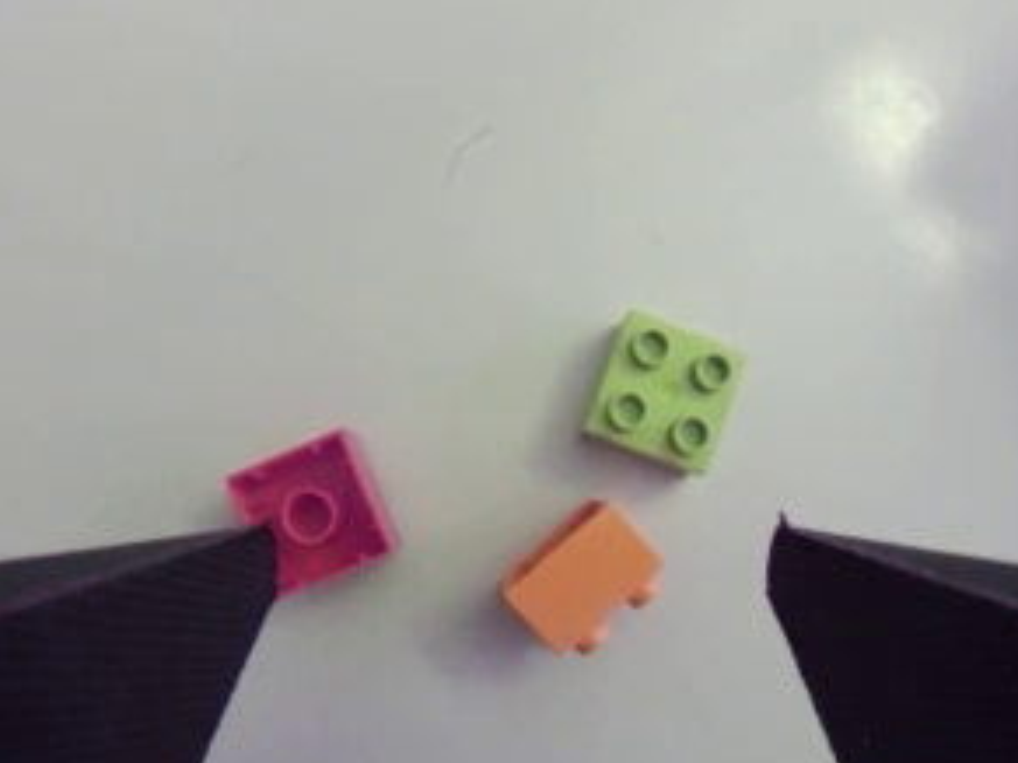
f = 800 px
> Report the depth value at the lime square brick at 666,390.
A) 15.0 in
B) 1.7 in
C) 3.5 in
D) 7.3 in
D)
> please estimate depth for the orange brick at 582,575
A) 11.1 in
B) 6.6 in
B)
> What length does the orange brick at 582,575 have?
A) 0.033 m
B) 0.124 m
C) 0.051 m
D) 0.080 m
A)
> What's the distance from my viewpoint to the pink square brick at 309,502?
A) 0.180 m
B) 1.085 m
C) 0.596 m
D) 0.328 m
A)
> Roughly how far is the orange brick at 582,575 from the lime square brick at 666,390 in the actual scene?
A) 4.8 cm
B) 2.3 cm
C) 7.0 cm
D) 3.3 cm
A)
